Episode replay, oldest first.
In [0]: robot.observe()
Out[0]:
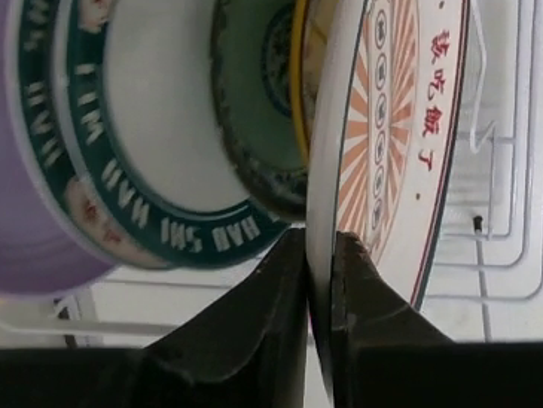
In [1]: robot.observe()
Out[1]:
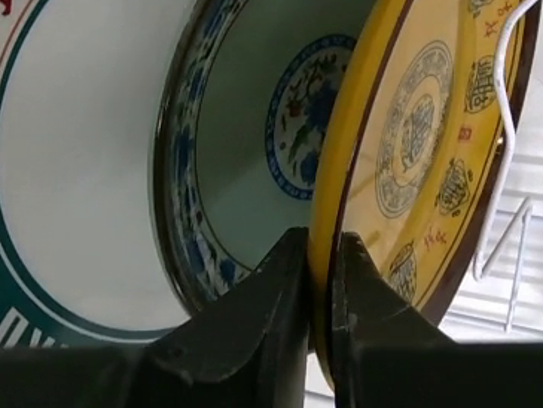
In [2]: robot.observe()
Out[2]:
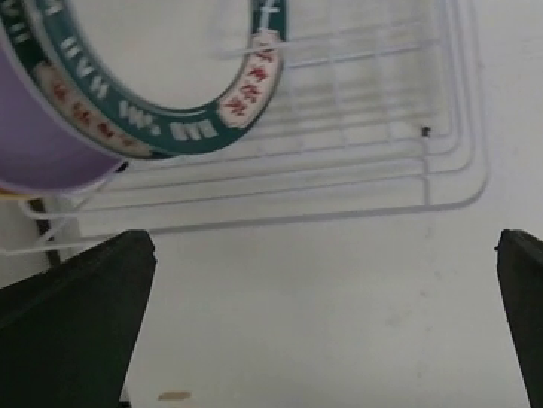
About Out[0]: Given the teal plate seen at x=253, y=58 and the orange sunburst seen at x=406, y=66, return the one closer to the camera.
the orange sunburst
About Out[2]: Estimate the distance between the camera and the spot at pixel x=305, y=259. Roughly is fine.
45 centimetres
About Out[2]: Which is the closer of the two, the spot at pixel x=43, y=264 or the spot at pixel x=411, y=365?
the spot at pixel x=411, y=365
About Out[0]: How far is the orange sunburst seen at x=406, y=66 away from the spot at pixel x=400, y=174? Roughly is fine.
4 centimetres
